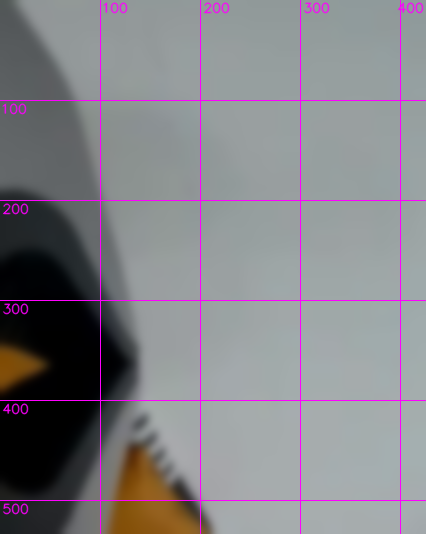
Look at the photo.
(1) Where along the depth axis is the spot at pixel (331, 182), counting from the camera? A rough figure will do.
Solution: 57 cm
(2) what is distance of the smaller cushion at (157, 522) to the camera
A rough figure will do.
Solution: 59 cm
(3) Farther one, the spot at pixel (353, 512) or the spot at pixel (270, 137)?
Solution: the spot at pixel (353, 512)
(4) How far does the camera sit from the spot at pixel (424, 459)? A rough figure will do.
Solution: 66 cm
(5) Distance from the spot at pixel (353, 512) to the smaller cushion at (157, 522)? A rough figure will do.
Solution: 71 cm
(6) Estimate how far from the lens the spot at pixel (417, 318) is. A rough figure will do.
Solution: 59 cm
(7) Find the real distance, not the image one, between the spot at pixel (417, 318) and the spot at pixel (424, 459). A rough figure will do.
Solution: 52 cm
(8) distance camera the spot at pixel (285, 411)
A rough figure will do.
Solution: 71 cm
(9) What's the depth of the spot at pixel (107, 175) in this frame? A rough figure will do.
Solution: 65 cm
